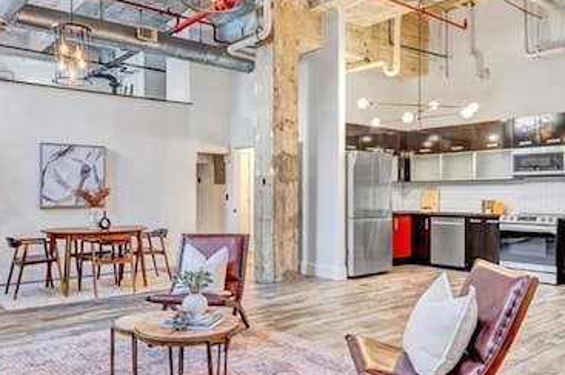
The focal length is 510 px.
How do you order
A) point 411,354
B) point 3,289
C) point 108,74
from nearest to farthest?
point 411,354
point 3,289
point 108,74

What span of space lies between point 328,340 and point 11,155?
5.39 meters

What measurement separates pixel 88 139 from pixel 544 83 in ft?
22.5

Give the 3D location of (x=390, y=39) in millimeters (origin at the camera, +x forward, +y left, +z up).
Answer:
(8558, -1778, 2434)

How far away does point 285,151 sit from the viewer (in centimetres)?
706

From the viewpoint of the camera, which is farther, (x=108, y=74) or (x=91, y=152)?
(x=108, y=74)

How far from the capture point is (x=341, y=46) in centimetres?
725

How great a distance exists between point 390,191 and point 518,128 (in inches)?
79.8

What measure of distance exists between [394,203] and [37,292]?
6.05 metres

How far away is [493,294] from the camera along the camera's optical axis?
2.51 m

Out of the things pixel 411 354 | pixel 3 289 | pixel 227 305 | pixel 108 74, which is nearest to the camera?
pixel 411 354

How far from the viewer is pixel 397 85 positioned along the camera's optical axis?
945cm

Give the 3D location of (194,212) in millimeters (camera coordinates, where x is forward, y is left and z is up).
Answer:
(9026, 1555, -461)

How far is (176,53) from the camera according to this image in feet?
26.0

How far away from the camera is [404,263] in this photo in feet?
28.4

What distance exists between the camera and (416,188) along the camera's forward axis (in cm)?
925

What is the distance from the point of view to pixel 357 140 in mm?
8341

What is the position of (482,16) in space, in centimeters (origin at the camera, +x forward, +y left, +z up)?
(833, -320, 273)

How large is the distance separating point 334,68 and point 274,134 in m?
1.31

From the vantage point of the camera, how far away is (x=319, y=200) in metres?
7.45

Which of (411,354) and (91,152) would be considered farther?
(91,152)

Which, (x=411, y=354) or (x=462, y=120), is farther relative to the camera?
(x=462, y=120)

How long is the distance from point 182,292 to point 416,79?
682 centimetres
